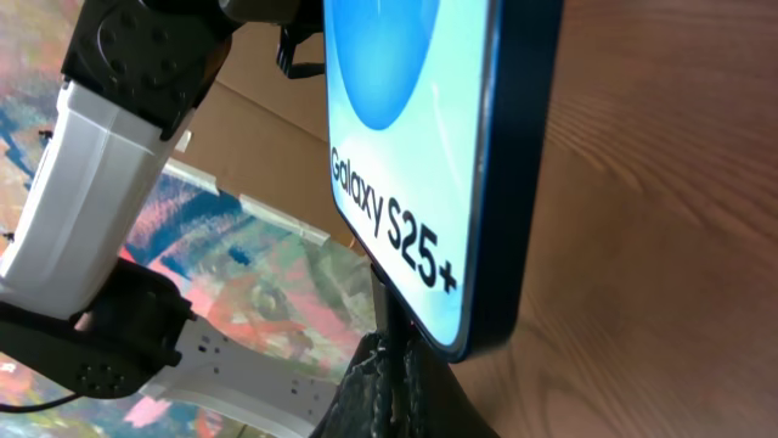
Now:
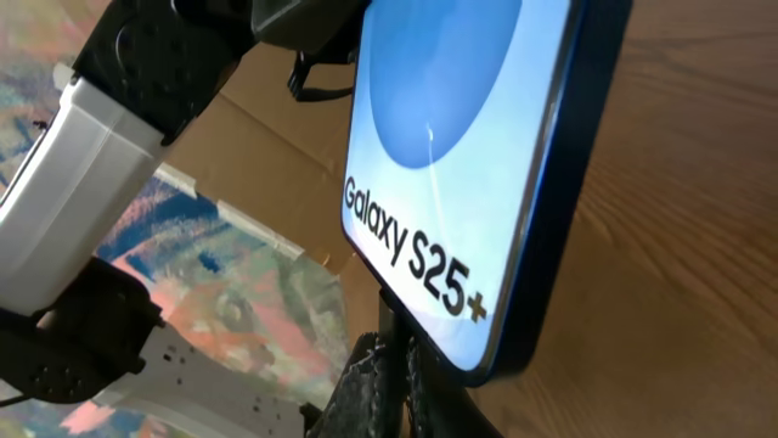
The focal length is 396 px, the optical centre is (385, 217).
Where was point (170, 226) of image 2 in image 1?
[198, 225]
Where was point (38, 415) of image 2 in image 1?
[103, 412]
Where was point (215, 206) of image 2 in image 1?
[238, 200]
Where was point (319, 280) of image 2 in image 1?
[347, 263]
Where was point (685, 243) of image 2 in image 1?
[721, 184]
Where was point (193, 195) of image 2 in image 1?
[216, 192]
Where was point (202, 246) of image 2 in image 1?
[230, 241]
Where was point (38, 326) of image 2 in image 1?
[76, 328]
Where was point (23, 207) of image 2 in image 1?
[46, 213]
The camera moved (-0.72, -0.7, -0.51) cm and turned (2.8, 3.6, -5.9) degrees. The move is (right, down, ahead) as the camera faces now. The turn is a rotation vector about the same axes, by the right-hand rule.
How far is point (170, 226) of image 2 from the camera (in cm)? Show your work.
In image 1: (198, 225)
Lens distortion: small
Without the rotation = (198, 225) rotated by (-2.8, -3.6, 5.9) degrees = (166, 224)
Parallax in x = 166 - 170 = -4 px, too small to triangulate
Estimated depth ~ 91.8 cm
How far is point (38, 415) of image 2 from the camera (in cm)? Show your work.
In image 1: (103, 412)
Lens distortion: small
Without the rotation = (103, 412) rotated by (-2.8, -3.6, 5.9) degrees = (34, 413)
Parallax in x = 34 - 38 = -4 px, too small to triangulate
Estimated depth ~ 83.6 cm
